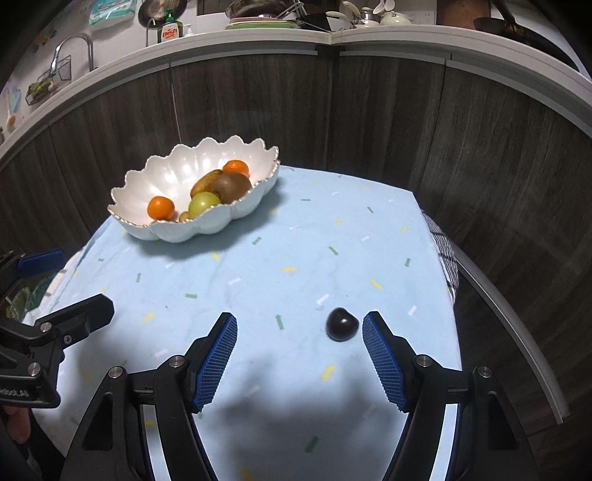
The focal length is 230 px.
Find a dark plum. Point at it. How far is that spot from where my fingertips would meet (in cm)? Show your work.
Where the fingertips would meet: pixel (300, 318), depth ≈ 12.9 cm
Dark plum: pixel (342, 324), depth ≈ 18.4 cm
Ahead = object depth − fingertip depth = 18.4 − 12.9 = 5.5 cm
Right of the fingertips ≈ 3.5 cm
Down from the fingertips ≈ 2.2 cm
Straight-line distance = √(ahead² + right² + down²) = √(5.5² + 3.5² + 2.2²) = 6.9 cm
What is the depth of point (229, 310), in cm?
21.7
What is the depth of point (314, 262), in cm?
26.2
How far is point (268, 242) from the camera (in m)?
0.287
